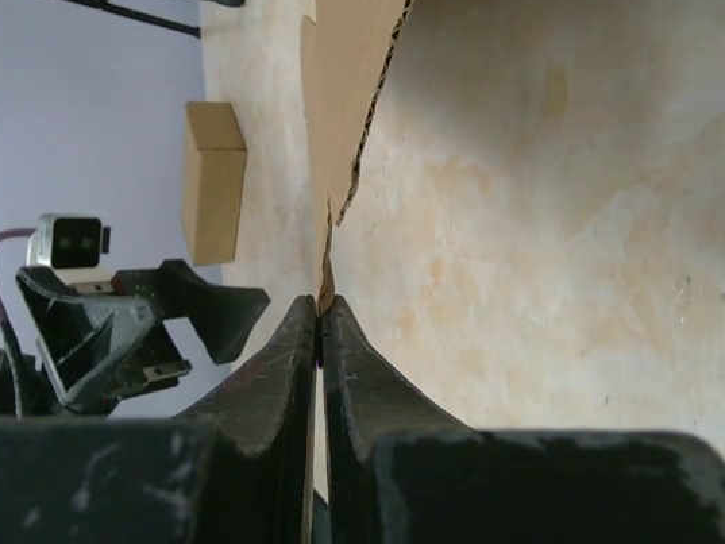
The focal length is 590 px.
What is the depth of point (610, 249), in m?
0.19
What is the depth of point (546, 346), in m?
0.22
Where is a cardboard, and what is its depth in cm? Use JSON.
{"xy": [216, 146], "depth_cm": 62.2}
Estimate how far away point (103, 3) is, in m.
0.74
